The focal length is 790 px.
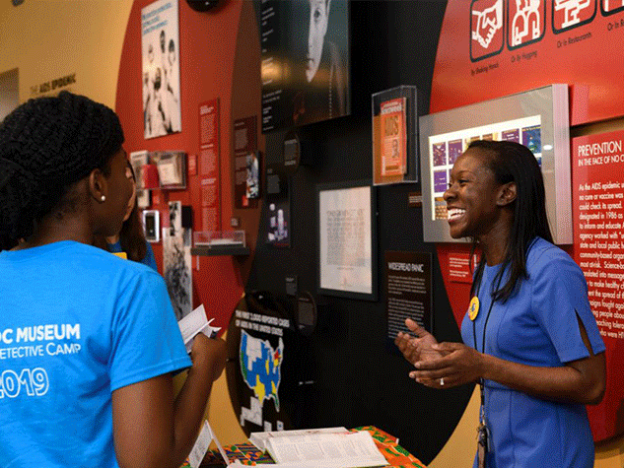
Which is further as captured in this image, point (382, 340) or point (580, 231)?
point (382, 340)

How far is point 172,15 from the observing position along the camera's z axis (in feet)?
16.6

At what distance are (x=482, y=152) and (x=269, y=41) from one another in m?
2.13

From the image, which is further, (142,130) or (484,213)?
(142,130)

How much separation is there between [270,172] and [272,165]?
49 mm

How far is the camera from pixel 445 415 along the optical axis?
3096 millimetres

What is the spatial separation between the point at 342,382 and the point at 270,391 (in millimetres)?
607

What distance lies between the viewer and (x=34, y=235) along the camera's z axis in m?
1.30

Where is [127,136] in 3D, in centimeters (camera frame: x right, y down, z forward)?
(-135, -71, 576)

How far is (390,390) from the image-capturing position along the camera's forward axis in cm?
341

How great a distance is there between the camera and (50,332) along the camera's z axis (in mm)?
1205

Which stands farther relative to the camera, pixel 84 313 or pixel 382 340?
pixel 382 340

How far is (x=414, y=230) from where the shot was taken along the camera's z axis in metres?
3.23

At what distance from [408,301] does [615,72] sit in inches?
50.3

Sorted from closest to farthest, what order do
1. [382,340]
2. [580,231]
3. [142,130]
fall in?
1. [580,231]
2. [382,340]
3. [142,130]

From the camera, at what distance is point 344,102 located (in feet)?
11.3

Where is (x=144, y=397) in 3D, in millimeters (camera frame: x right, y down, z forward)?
(-256, 250, 1204)

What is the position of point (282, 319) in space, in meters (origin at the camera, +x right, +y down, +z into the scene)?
(-0.15, 0.44, 4.09)

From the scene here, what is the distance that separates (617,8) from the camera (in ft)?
7.57

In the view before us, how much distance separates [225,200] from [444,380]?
9.76ft

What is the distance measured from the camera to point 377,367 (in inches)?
138

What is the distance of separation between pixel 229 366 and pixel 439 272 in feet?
6.29

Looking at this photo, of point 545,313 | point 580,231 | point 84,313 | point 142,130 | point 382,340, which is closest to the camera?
point 84,313
